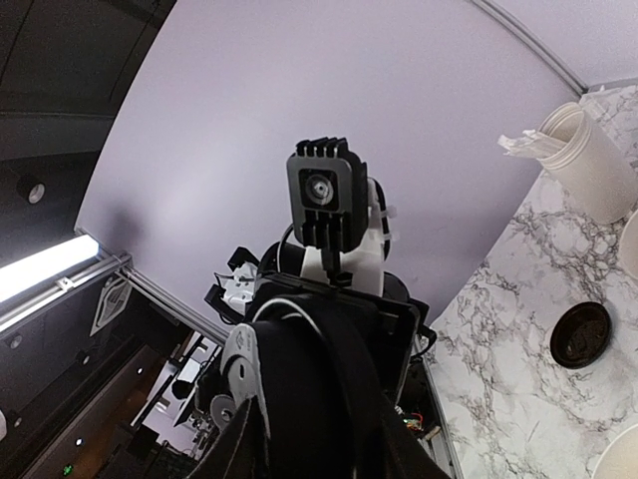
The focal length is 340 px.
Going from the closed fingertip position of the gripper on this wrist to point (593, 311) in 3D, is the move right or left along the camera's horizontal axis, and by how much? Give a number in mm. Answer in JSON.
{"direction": "right", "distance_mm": 351}

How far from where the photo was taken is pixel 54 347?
333.2 cm

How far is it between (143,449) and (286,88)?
3.251 meters

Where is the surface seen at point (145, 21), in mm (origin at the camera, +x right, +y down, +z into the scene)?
(-1457, -1889, 2376)

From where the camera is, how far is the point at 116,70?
239.6 centimetres

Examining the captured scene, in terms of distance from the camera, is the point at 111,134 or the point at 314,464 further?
the point at 111,134

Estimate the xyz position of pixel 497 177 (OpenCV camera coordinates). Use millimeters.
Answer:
(422, -134, 690)

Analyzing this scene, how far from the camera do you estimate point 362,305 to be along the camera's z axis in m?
0.162

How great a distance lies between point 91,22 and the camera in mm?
1886

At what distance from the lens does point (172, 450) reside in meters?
2.607

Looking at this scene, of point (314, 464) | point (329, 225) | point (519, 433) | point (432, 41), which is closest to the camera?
point (314, 464)

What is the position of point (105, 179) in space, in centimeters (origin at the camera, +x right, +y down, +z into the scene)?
(-53.5, -15.0, 77.9)

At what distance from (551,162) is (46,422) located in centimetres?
553.7

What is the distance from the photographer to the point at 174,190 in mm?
768

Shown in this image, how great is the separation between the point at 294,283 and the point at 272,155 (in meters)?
0.584

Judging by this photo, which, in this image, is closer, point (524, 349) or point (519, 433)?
point (519, 433)

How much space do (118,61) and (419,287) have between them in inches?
116.85

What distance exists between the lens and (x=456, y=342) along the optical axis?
0.604m

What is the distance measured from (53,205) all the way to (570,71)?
3421 millimetres

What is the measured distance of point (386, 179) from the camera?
28.27 inches

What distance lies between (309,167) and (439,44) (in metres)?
0.681

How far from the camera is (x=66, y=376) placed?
3772 mm

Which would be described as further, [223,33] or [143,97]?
[143,97]

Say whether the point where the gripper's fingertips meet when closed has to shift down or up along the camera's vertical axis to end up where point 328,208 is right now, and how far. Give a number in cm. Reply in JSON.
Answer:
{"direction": "up", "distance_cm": 6.6}

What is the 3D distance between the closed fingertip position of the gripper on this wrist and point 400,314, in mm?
95

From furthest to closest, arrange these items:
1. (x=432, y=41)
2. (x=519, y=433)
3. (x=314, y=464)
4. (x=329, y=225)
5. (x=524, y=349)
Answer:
1. (x=432, y=41)
2. (x=524, y=349)
3. (x=519, y=433)
4. (x=329, y=225)
5. (x=314, y=464)

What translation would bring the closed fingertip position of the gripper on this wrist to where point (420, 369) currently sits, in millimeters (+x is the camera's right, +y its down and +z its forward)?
(223, 221, 553)
